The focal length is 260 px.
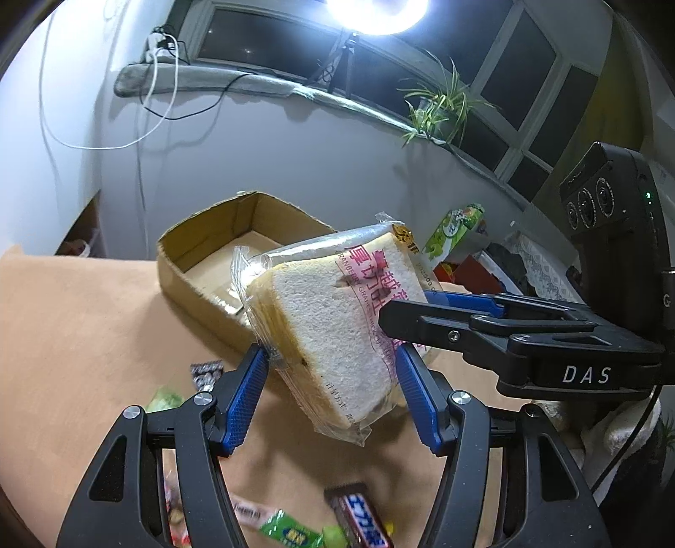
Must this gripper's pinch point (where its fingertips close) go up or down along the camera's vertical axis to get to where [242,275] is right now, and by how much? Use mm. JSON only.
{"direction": "up", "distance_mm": 37}

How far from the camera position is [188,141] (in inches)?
18.56

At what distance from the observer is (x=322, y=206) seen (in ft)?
2.343

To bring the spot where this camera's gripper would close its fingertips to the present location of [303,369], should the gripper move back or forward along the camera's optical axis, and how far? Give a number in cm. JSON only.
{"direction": "back", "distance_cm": 3.2}

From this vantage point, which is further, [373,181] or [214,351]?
[373,181]

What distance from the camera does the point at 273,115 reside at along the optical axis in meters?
0.493

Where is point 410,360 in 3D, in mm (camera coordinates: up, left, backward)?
(-32, -31, -98)

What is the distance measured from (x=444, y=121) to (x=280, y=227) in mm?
567

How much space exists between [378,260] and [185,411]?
0.376 ft

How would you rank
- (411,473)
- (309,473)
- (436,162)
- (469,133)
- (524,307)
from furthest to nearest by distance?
(469,133)
(436,162)
(411,473)
(309,473)
(524,307)

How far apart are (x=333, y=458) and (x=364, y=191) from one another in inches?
26.55

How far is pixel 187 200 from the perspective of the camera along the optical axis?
22.71 inches

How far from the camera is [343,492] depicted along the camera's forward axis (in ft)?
0.488

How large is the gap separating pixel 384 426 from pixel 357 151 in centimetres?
62.0

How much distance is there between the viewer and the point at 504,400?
29.1 centimetres

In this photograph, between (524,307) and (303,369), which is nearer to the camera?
(303,369)

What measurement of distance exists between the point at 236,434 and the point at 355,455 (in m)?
0.166

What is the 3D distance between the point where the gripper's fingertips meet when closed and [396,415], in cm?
15.6

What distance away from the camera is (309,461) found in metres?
0.171

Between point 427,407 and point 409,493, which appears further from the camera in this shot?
point 409,493

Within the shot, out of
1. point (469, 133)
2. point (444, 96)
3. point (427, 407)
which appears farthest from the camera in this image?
point (469, 133)

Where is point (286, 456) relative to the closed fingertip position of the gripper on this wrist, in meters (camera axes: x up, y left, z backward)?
(-0.105, 0.036, -0.038)

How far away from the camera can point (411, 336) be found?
0.112 m

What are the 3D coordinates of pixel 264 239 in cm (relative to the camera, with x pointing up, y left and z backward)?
(5.4, 9.1, -33.5)

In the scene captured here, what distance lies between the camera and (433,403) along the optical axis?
7.1cm

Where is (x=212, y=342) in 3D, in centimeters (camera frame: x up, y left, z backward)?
(-5.7, 10.9, -21.4)

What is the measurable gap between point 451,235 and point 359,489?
864 mm
